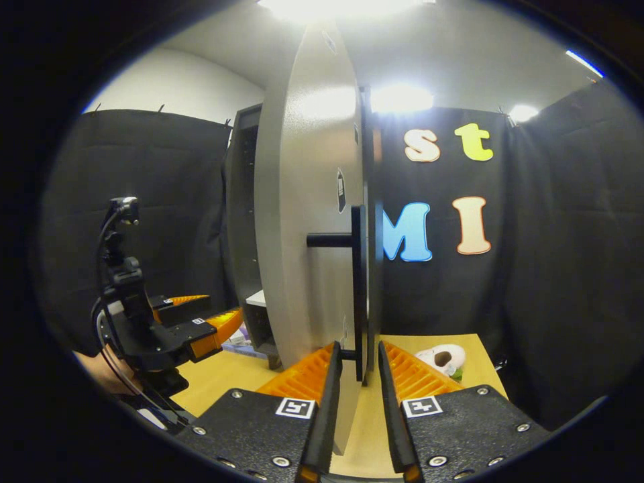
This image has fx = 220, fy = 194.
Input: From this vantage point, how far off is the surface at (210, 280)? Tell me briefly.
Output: 1160 millimetres or so.
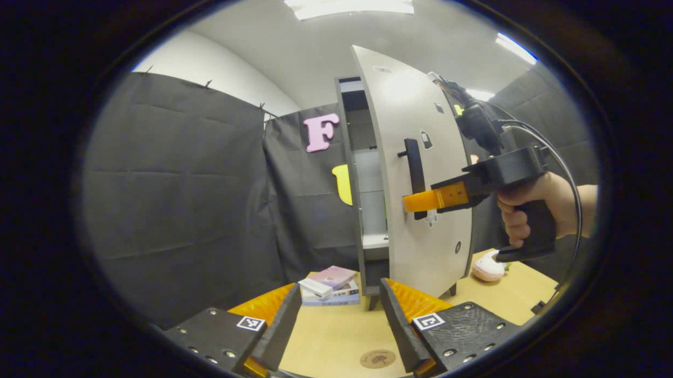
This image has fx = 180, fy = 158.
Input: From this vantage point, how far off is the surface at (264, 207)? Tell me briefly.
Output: 1219 millimetres or so.
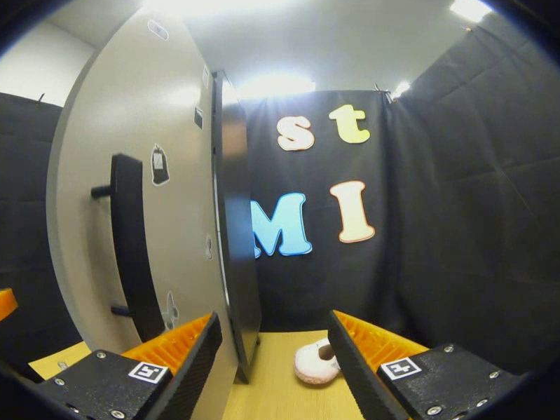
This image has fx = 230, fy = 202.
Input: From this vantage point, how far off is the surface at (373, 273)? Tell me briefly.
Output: 860 millimetres or so.
